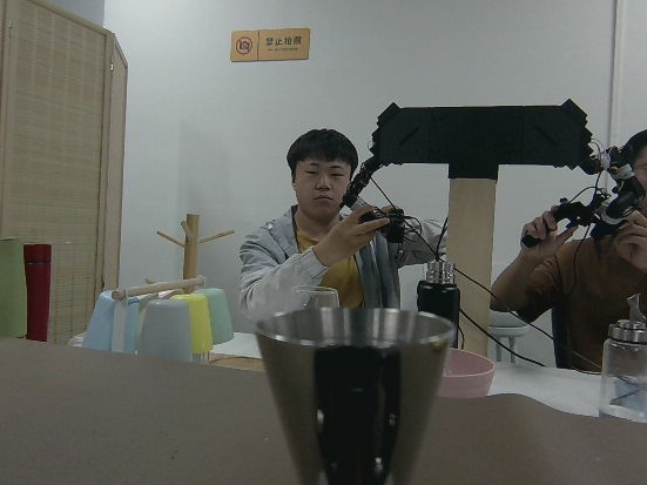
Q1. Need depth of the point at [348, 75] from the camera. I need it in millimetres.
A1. Around 2584 millimetres

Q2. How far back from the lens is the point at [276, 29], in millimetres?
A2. Around 2667 millimetres

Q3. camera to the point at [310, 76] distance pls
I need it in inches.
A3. Around 103.4 inches

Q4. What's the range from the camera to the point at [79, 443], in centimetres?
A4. Around 40.1 centimetres

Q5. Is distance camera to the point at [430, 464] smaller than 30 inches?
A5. Yes

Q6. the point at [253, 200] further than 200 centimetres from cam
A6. Yes

